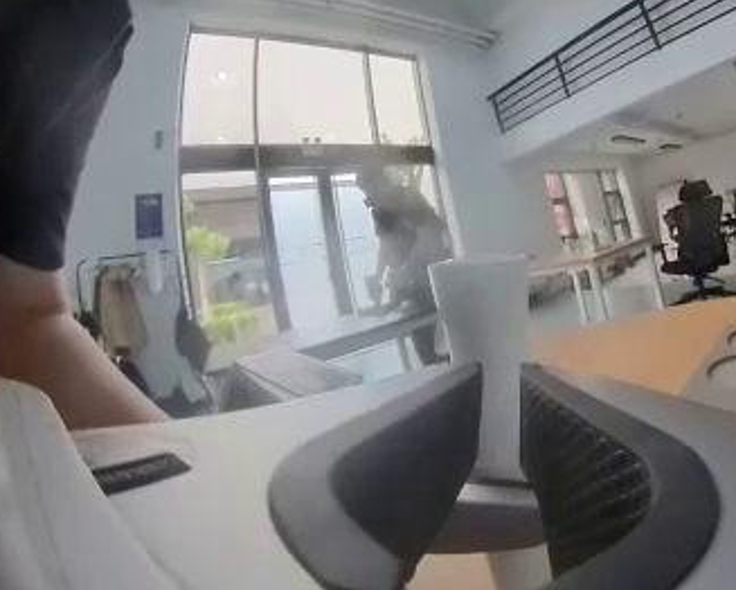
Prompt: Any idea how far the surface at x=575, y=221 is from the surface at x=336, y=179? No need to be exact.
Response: around 561 centimeters

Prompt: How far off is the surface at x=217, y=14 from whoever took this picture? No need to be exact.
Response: around 444 centimeters

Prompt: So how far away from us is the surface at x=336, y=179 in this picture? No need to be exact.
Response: around 552 centimeters

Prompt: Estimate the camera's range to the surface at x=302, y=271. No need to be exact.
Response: around 540 centimeters

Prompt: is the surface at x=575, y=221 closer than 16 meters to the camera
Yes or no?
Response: yes

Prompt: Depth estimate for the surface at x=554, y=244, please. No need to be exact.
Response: around 658 centimeters

